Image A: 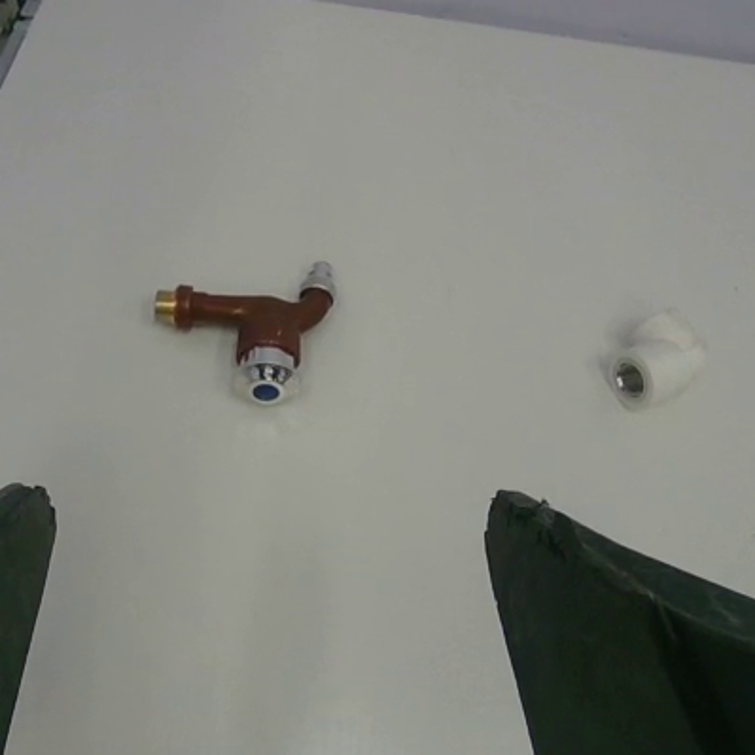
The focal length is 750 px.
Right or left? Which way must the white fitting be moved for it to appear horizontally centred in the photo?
left
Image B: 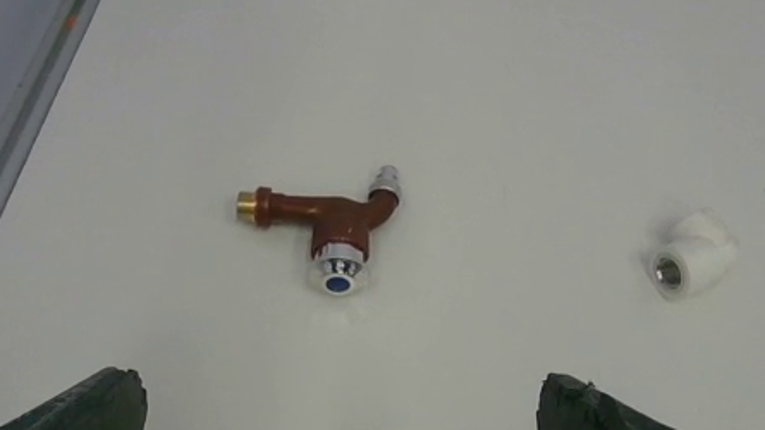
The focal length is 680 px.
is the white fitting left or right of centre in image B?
right
